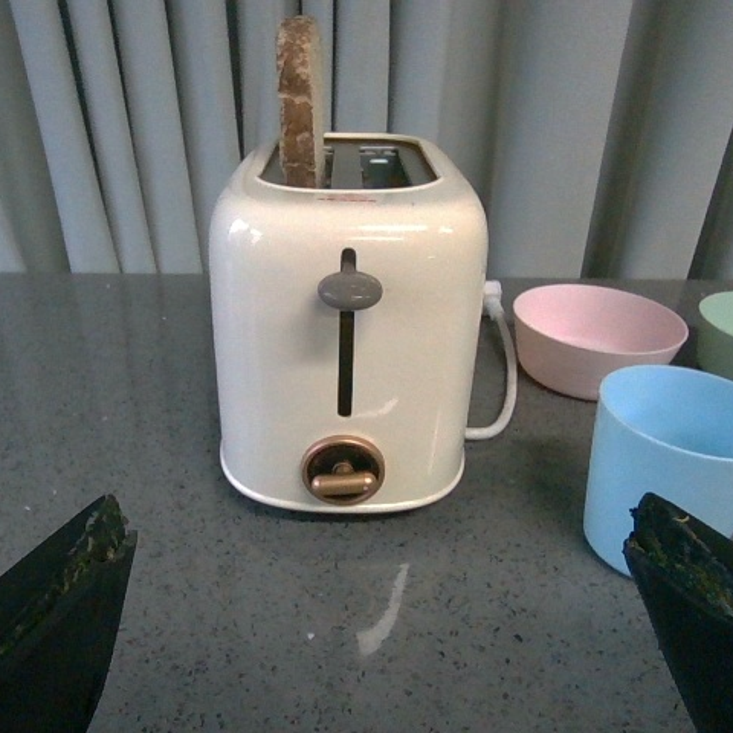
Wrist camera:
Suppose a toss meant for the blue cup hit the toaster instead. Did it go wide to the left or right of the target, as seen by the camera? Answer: left
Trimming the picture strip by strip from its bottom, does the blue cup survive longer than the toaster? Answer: no
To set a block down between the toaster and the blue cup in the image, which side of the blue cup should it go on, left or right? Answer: left
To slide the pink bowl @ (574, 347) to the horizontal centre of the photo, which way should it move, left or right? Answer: left
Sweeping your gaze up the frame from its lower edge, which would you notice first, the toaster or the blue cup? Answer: the blue cup
